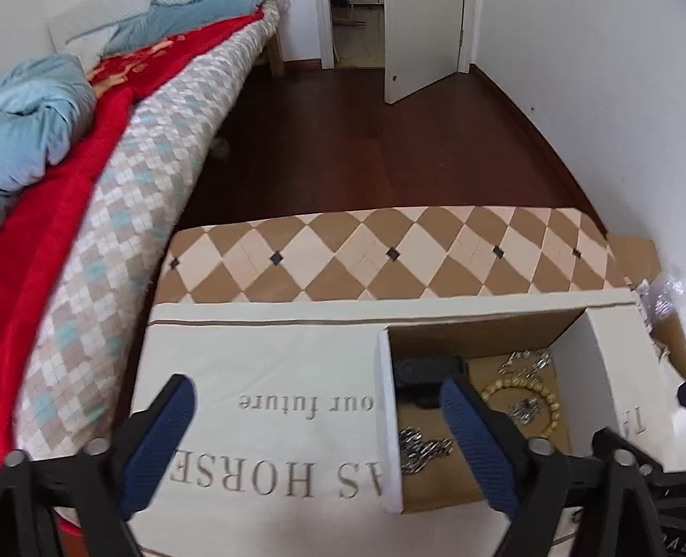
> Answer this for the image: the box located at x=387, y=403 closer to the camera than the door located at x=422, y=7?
yes
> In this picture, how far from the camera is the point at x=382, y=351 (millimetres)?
210 millimetres
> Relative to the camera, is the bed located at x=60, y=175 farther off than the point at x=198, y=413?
yes
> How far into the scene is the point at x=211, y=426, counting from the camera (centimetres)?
24.4 centimetres
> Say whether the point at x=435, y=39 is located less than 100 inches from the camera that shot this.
yes
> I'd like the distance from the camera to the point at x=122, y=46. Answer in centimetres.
109.0 centimetres
